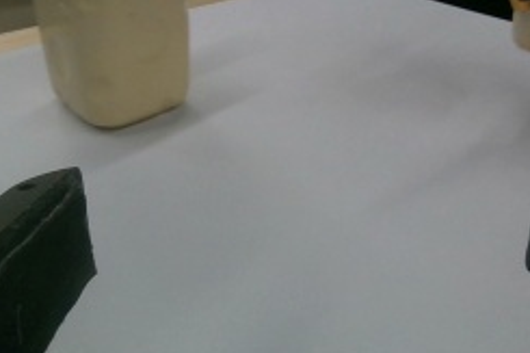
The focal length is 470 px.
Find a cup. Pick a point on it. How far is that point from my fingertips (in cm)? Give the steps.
Where the fingertips would meet: at (302, 184), depth ≈ 11.4 cm
Cup: at (111, 7), depth ≈ 27.0 cm
Forward = object depth - fingertip depth = 27.0 - 11.4 = 15.6 cm
Right of the fingertips ≈ -9.7 cm
Down from the fingertips ≈ -9.2 cm
Straight-line distance = √(forward² + right² + down²) = √(15.6² + (-9.7)² + (-9.2)²) = 20.5 cm
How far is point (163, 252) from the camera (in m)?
0.236
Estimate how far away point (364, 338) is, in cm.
20.3
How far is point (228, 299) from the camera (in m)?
0.215
